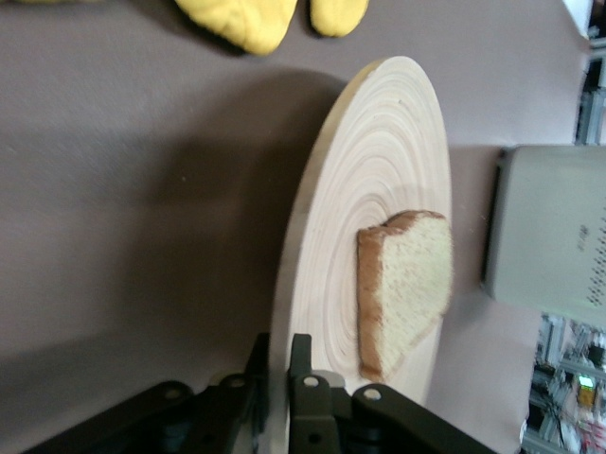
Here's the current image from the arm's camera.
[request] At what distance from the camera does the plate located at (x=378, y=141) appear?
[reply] 23.9 centimeters
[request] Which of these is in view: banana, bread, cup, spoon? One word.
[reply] Bread
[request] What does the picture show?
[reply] A black robot gripper holds the edge of a round wooden board with a slice of bread on it, above a grey-brown surface.
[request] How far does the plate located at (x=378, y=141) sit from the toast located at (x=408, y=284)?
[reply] 11.4 centimeters
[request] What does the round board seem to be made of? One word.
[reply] Wood
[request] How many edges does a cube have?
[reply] A cube has 12 edges.
